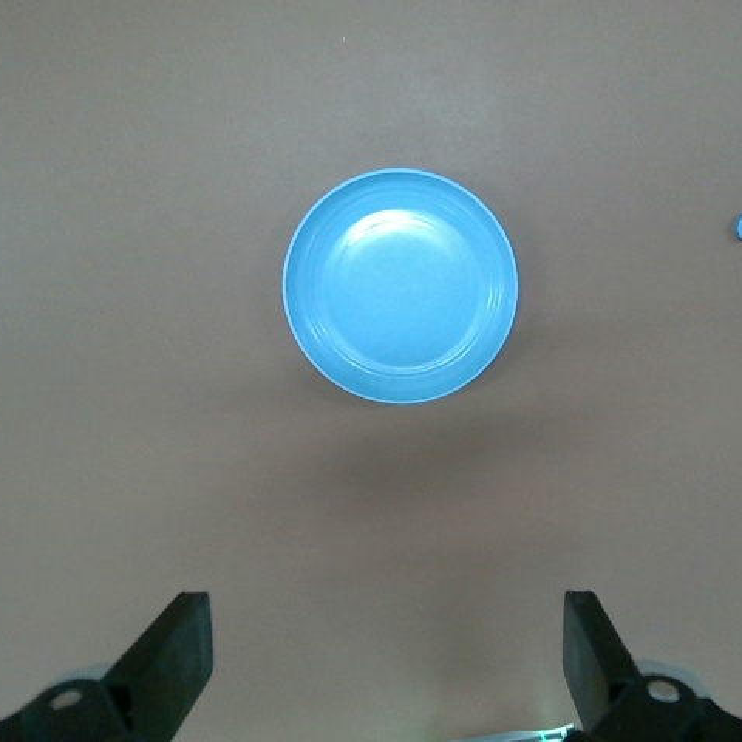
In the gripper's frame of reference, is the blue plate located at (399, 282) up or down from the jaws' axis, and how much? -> 113 millimeters up
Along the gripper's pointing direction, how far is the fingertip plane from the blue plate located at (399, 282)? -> 365 millimeters
